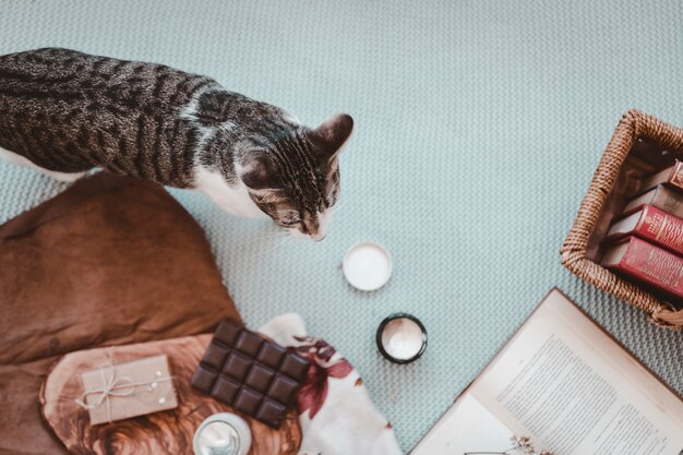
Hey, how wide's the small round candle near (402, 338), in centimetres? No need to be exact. Best guess: 6 centimetres.
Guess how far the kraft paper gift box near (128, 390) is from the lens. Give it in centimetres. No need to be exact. Approximately 107 centimetres.
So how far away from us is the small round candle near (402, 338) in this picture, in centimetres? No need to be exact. Around 113 centimetres.
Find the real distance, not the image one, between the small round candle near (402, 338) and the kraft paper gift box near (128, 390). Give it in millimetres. Close to 324 millimetres.
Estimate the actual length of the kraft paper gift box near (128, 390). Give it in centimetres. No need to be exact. close to 11 centimetres
